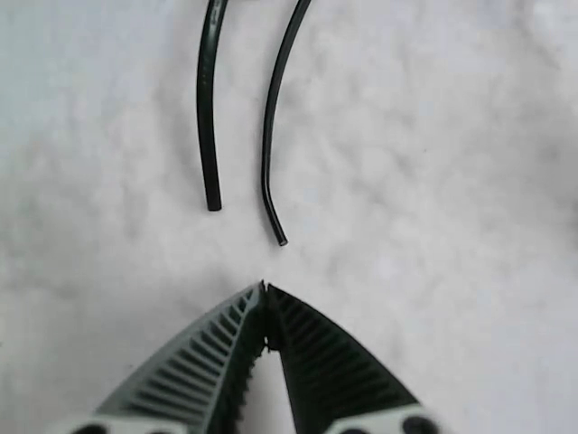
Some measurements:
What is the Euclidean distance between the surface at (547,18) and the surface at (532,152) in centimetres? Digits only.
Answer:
4.6
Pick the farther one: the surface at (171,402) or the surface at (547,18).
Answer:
surface at (547,18)
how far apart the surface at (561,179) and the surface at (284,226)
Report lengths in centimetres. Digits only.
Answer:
8.7
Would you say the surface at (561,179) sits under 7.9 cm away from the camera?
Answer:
no
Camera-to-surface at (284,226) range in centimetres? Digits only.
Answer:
13.2
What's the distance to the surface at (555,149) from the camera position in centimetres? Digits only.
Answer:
12.9
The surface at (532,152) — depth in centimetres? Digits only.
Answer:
12.9
